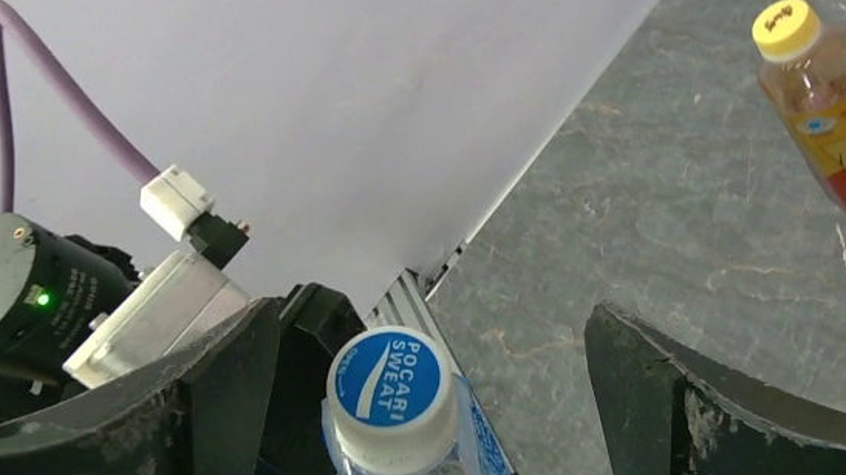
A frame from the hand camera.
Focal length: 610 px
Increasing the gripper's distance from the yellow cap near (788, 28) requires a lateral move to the left.
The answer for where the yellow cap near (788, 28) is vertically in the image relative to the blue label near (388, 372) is up.
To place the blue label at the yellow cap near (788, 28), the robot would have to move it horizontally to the right in the image.
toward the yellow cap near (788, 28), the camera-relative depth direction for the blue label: farther
